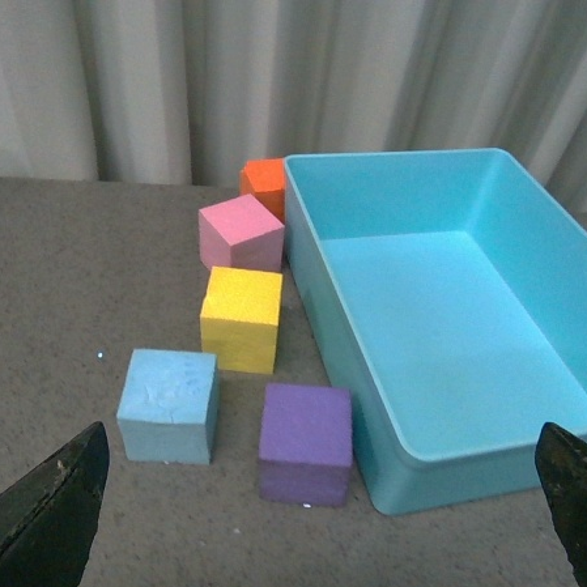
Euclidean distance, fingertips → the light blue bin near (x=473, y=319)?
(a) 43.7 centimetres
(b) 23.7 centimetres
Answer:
a
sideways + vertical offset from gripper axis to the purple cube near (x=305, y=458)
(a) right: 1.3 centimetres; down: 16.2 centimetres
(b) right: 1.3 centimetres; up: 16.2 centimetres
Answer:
a
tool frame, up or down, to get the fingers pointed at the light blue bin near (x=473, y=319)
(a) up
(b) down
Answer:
b
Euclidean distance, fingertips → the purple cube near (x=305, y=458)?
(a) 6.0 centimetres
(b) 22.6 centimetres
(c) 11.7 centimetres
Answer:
b
